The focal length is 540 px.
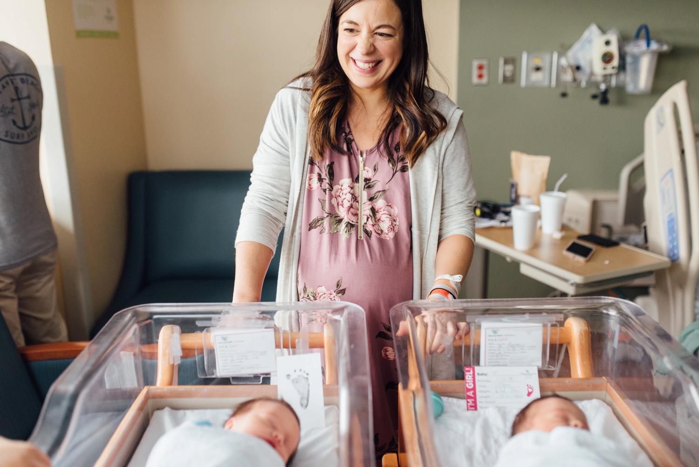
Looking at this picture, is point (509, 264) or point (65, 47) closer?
point (65, 47)

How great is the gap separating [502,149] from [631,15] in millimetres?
1021

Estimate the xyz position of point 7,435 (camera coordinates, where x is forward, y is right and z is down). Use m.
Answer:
(1.57, -0.99, 0.59)

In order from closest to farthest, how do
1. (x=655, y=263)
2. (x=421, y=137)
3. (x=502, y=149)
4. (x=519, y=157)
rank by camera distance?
(x=421, y=137) < (x=655, y=263) < (x=519, y=157) < (x=502, y=149)

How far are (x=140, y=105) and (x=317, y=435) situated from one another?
258 centimetres

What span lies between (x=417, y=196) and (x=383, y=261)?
178 mm

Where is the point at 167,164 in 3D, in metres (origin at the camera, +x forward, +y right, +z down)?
(3.04, -1.02, -0.38)

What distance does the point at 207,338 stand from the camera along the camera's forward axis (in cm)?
92

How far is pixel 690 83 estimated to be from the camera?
320cm

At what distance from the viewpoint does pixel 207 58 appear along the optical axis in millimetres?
2900

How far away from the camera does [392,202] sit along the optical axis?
4.39ft

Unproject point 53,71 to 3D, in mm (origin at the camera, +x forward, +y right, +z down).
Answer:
(2127, -1164, -638)

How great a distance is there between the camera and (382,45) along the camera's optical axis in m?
1.22

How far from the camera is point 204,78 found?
9.60ft

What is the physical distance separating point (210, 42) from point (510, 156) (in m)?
1.80

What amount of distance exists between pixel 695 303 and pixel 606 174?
1.35 meters

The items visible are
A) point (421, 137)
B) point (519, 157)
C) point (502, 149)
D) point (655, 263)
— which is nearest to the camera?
point (421, 137)

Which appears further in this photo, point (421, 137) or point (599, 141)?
point (599, 141)

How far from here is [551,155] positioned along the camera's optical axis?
3.28 metres

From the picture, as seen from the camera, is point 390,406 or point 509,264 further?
point 509,264

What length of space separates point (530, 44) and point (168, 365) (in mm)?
2846

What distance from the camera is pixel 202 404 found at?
2.91 feet

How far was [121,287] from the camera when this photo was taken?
2.70 meters
